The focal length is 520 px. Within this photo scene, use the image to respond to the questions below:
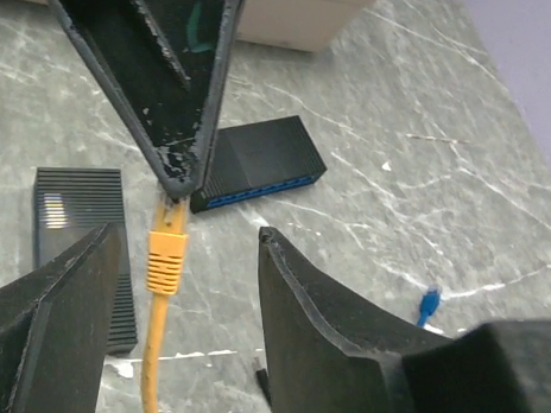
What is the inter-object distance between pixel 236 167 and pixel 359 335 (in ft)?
1.287

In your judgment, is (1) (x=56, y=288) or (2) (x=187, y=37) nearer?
(1) (x=56, y=288)

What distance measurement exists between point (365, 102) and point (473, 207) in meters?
0.170

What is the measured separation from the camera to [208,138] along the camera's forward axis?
174mm

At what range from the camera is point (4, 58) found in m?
0.432

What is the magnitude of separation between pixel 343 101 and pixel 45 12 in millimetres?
340

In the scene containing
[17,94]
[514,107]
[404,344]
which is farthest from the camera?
[514,107]

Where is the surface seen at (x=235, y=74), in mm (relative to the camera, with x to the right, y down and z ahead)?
(-44, -144, 552)

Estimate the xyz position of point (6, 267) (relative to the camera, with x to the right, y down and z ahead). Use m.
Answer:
(-0.198, 0.046, 0.359)

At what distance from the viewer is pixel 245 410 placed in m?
0.397

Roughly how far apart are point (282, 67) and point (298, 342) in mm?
538

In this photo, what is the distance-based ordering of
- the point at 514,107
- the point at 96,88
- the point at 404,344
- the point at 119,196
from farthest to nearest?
the point at 514,107 → the point at 96,88 → the point at 119,196 → the point at 404,344

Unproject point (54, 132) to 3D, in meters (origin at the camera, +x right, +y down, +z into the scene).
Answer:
(-0.192, -0.064, 0.423)

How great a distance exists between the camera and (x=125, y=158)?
44.4 cm

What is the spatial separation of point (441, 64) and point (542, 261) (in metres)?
0.286

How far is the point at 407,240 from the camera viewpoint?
0.552 meters

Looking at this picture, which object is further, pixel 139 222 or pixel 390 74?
pixel 390 74

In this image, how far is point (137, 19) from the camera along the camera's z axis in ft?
0.539

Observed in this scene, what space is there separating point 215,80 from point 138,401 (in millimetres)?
275

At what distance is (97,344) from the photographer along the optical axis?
0.377 feet

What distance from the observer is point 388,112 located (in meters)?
0.635

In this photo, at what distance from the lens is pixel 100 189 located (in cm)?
39.1
